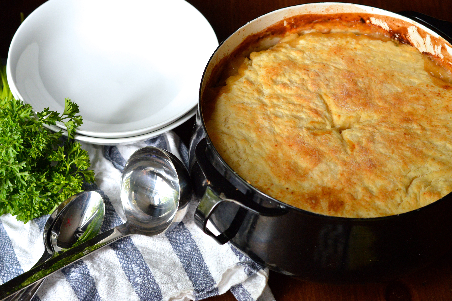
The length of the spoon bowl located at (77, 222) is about 69 mm.
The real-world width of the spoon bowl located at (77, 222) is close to 37 mm.
